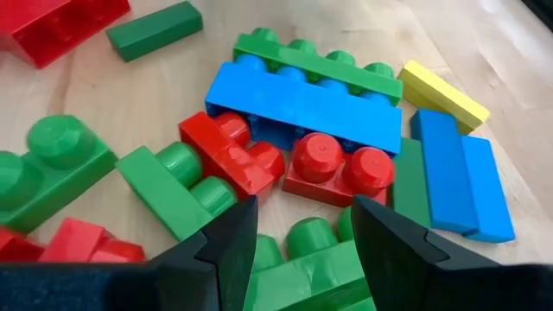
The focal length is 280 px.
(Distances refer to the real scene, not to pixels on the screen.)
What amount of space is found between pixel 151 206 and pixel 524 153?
27.9cm

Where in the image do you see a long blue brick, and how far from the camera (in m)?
(303, 103), 0.184 m

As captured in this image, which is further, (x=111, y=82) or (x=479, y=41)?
(x=479, y=41)

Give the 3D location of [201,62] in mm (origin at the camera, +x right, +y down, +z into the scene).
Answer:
(-64, -79, 233)

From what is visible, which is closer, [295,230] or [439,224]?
[295,230]

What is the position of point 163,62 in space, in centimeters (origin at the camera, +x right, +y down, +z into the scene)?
(-9.4, -7.8, 22.8)

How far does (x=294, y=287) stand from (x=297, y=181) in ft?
0.20

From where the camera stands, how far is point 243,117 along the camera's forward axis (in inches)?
7.19

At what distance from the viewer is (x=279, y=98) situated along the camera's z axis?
0.600 ft

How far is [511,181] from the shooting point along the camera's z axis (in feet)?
0.69

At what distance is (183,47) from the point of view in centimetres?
23.9

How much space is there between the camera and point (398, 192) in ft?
0.59

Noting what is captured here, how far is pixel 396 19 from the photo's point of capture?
0.968ft

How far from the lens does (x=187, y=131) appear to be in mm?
160

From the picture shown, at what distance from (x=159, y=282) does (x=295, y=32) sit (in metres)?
0.27

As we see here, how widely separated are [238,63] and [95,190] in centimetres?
12.4

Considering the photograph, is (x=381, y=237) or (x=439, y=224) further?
(x=439, y=224)

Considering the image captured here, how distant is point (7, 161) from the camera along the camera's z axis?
13.7 centimetres
